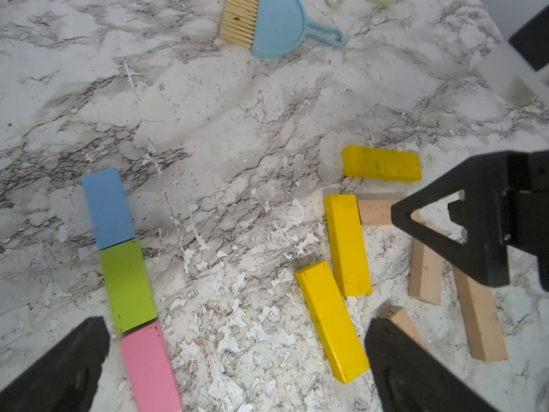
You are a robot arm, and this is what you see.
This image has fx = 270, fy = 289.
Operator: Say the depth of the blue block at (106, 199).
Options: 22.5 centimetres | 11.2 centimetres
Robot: 22.5 centimetres
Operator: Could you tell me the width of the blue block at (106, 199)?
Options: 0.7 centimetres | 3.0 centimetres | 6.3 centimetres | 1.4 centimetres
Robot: 3.0 centimetres
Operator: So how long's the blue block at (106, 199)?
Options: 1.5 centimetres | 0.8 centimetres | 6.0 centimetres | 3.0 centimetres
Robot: 6.0 centimetres
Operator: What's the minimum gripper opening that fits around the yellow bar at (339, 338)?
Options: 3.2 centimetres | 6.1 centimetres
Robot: 3.2 centimetres
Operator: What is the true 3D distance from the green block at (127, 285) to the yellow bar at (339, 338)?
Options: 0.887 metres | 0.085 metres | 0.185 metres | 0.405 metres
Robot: 0.185 metres
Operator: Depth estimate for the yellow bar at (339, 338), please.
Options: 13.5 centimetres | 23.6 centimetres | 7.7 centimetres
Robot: 23.6 centimetres
